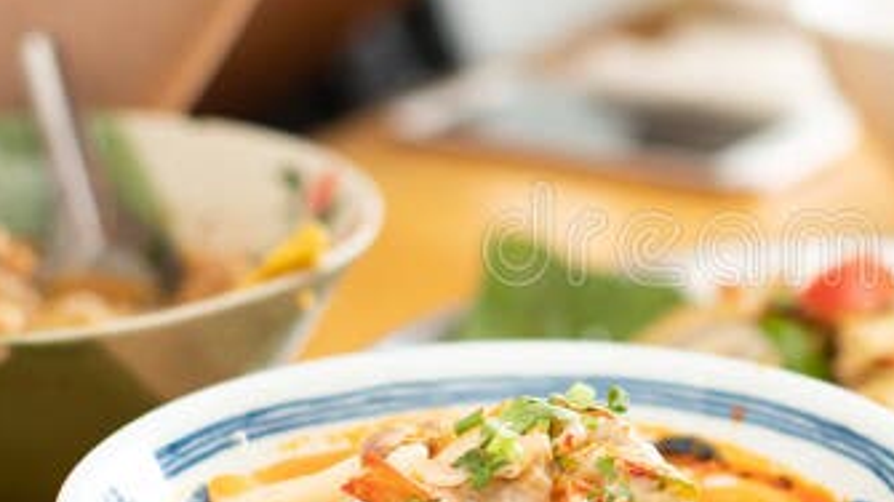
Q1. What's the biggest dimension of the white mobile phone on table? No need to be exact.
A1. 16 cm

